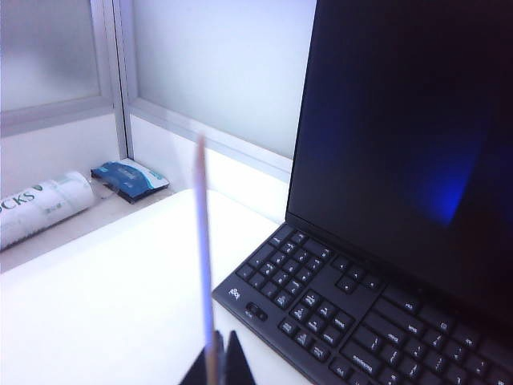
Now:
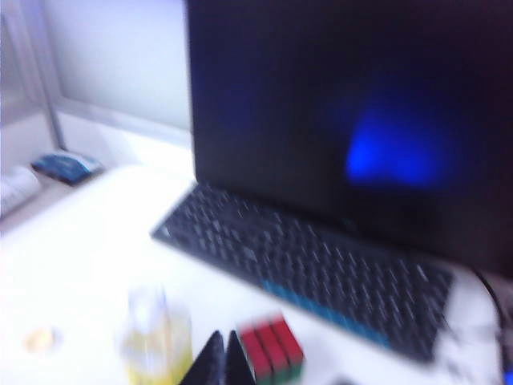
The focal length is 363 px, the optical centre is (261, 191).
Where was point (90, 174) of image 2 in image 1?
[155, 193]
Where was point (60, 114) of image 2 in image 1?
[132, 116]
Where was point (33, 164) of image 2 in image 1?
[91, 170]
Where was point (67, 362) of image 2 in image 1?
out of view
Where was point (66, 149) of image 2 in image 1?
[132, 159]
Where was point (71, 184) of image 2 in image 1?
[131, 202]
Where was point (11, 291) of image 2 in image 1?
[13, 349]
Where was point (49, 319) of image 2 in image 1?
out of view
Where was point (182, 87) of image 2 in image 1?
[284, 96]
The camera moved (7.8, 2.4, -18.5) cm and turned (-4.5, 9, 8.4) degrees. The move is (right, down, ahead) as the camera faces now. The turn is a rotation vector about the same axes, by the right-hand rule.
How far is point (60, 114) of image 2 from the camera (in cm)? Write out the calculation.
In image 1: (132, 116)
Lens distortion: small
Without the rotation = (132, 116) rotated by (4.5, -9, -8.4) degrees = (47, 105)
Shift in x = 47 - 60 = -13 px
Pixels from centre = 47 - 261 = -214 px
Depth = (focal length * move right - pixels from centre * move ahead) / shift = (363 * 7.8 - (-214) * (-18.5)) / (-13) = (2831.4 - 3959) / (-13) = -1127.6 / (-13) = 86.7 cm
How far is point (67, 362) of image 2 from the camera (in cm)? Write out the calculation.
In image 1: out of view, so can't triangulate
Depth by eye ≈ 42.8 cm
